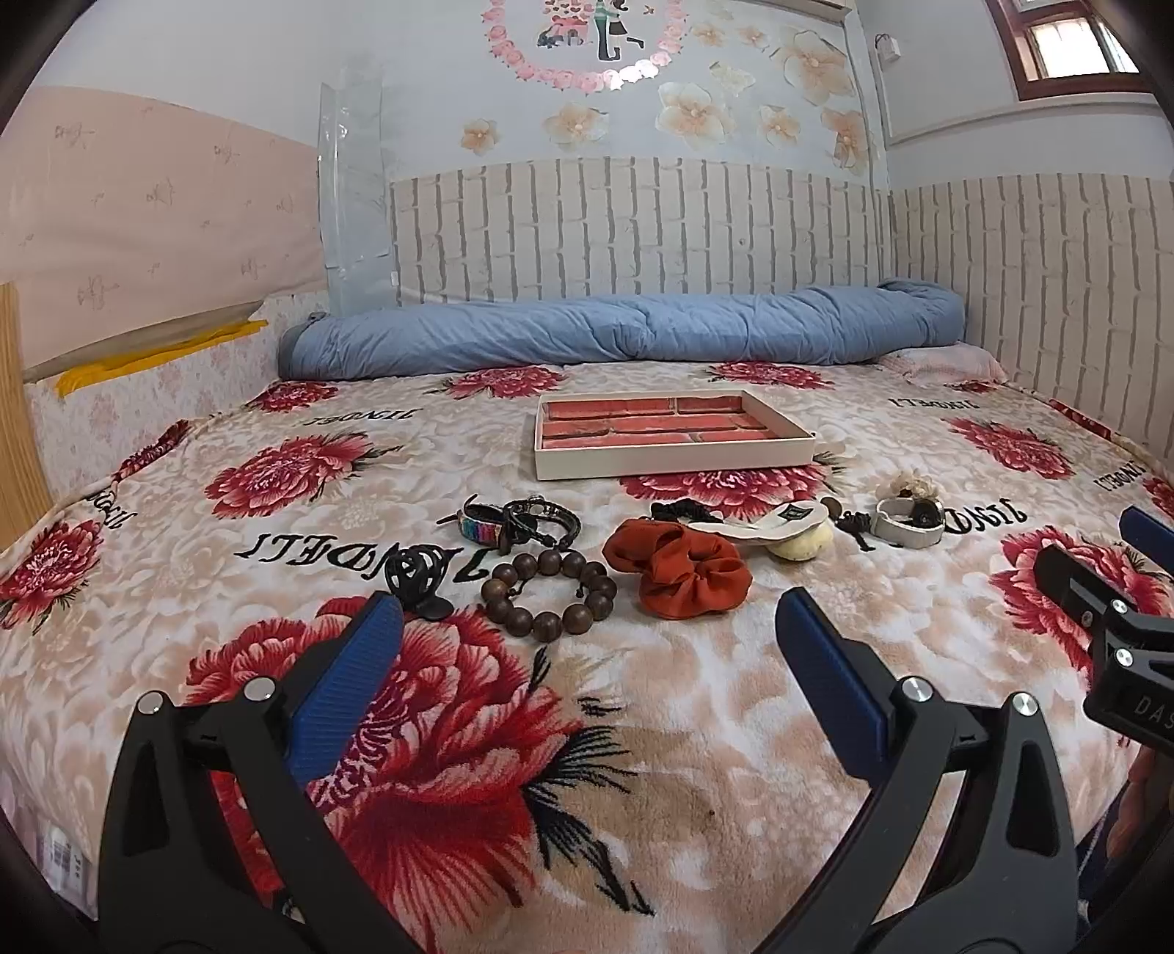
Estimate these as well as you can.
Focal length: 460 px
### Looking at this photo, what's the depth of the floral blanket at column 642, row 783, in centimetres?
17.0 centimetres

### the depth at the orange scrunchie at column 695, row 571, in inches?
11.9 inches

